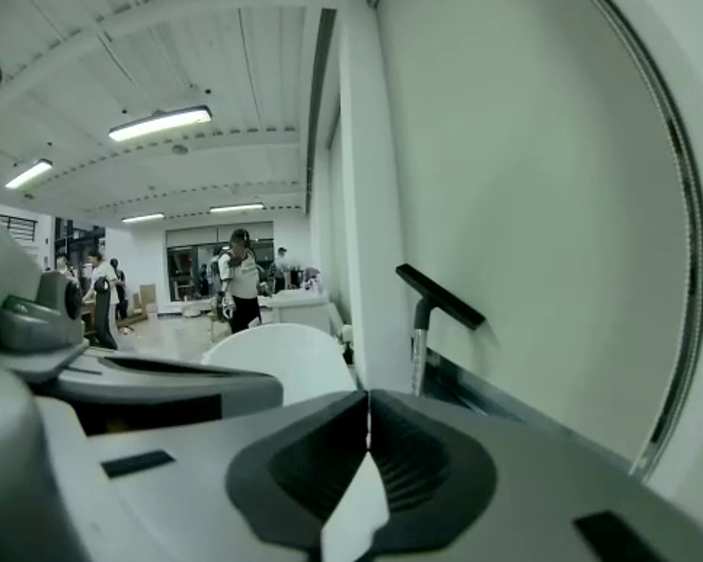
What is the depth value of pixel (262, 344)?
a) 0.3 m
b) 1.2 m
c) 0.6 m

b

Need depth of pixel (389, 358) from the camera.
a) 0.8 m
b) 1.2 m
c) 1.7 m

a

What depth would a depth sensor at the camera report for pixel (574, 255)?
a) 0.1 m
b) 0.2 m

b

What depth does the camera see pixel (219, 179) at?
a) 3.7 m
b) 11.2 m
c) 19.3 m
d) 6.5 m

a

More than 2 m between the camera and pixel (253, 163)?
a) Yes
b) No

a

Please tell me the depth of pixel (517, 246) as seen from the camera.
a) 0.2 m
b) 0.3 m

b

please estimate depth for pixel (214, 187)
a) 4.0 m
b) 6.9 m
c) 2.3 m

a

